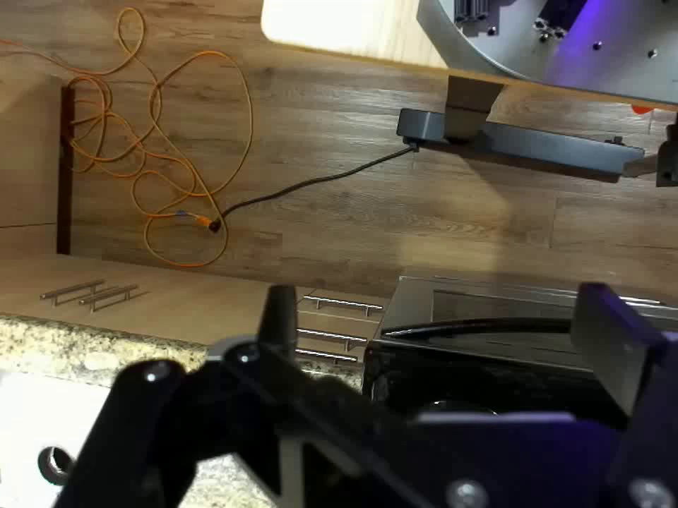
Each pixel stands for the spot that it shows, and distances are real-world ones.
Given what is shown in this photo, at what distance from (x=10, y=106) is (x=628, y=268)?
1.978m

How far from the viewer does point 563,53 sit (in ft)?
1.380

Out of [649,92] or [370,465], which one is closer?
[370,465]

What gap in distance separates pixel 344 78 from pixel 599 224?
939 mm

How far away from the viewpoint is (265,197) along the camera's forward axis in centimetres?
179.2

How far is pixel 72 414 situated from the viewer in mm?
1074

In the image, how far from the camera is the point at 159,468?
0.294 feet

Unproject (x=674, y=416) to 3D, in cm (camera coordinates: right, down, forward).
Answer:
(5.7, 2.8, 8.8)

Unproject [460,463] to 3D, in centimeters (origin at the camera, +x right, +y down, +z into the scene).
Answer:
(1.8, 3.0, 7.4)

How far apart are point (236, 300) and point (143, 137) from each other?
87.1 cm

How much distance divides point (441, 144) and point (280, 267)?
680 millimetres

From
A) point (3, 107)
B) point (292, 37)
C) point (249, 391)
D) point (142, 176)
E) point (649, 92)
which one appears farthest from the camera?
point (142, 176)

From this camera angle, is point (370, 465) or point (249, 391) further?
point (249, 391)

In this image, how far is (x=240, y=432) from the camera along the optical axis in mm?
116

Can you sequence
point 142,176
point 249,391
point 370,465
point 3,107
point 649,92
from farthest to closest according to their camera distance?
point 142,176
point 3,107
point 649,92
point 249,391
point 370,465

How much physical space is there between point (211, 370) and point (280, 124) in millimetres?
1715

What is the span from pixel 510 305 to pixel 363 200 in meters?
0.786

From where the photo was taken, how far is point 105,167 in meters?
1.899

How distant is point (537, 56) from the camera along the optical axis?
0.424 m

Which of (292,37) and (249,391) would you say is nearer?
(249,391)

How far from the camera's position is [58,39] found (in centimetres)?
187.7

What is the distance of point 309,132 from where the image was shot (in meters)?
1.743

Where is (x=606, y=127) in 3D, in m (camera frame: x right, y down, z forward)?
(0.832, -0.395, 1.609)
